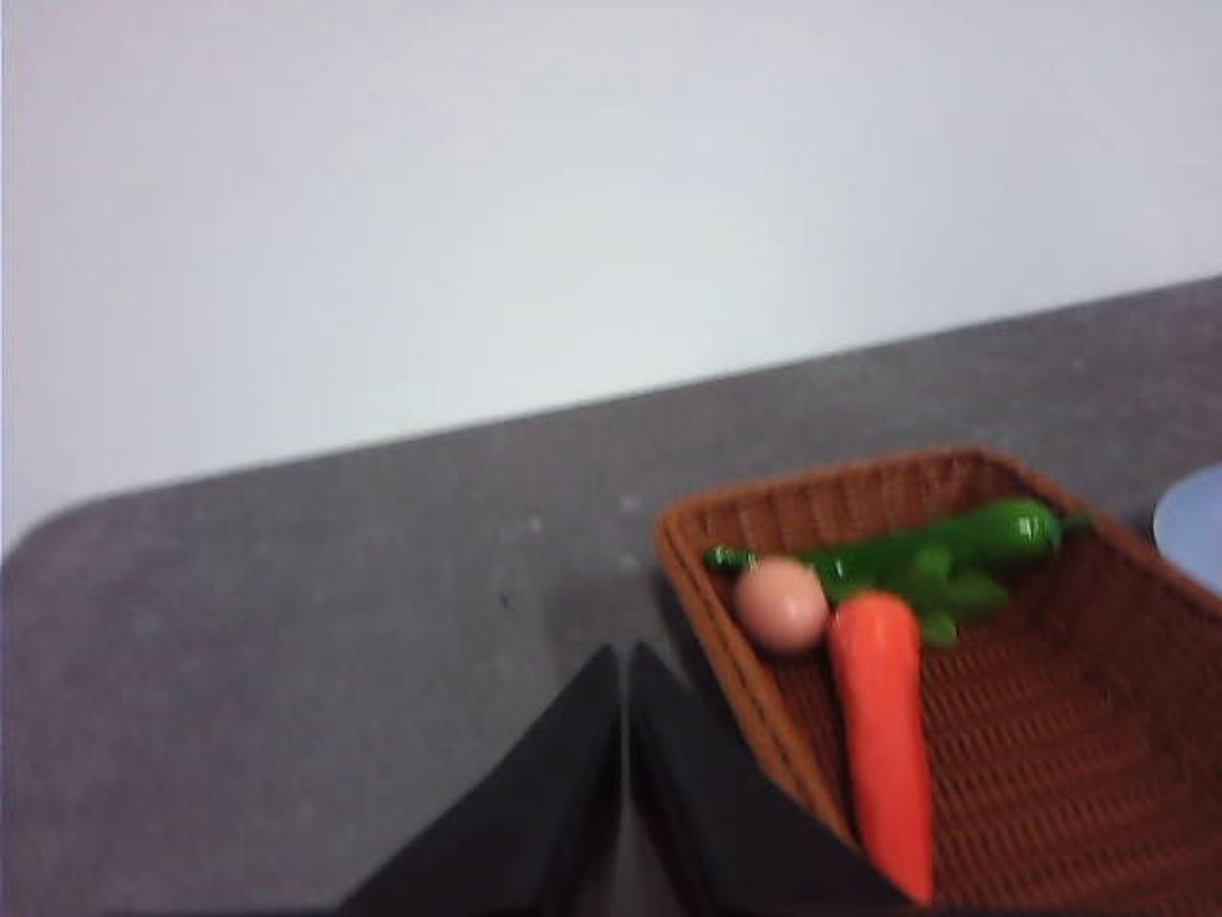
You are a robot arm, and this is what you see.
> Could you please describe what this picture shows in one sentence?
A brown woven basket holding a long orange-red item, a round pinkish item and some green items sits on a dark grey surface, with a light blue object at the right edge and black gripper fingers in the foreground.
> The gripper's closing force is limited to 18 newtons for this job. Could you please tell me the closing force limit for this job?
The closing force limit is 18 newtons.
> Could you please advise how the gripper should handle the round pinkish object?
Close the fingers gently around its sides, as it is smooth and round and could roll or slip away.
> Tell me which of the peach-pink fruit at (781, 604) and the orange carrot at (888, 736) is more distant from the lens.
peach-pink fruit
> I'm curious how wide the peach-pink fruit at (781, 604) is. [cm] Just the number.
4.3
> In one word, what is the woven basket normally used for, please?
Storage
